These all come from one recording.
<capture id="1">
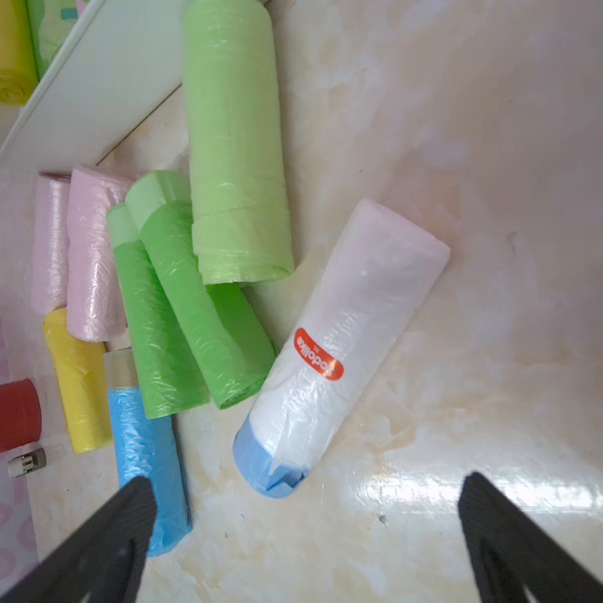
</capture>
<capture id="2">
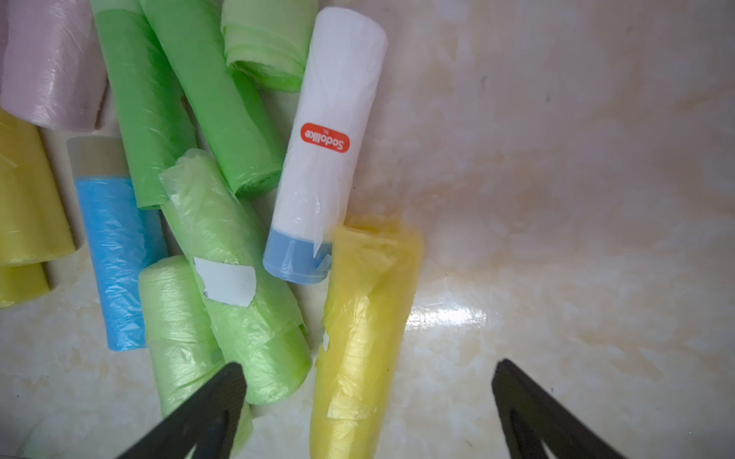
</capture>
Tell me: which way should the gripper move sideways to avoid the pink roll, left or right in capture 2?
right
